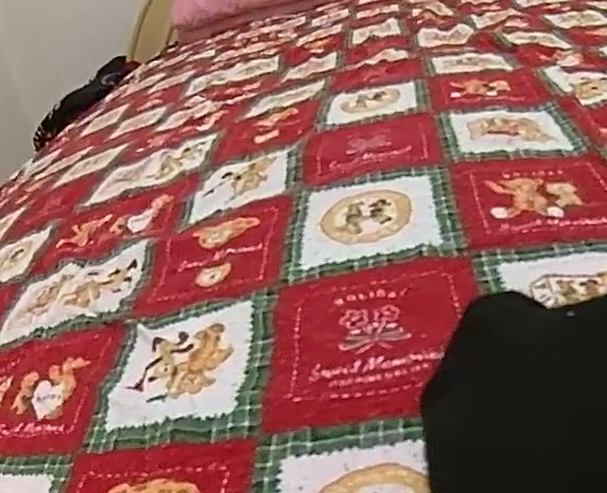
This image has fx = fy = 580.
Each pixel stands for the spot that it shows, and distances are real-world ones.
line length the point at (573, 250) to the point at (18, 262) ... 443 millimeters
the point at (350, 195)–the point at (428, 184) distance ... 46 millimeters
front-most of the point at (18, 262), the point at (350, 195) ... the point at (350, 195)
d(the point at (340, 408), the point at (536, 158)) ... 212 millimeters
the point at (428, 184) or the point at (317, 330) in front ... the point at (317, 330)
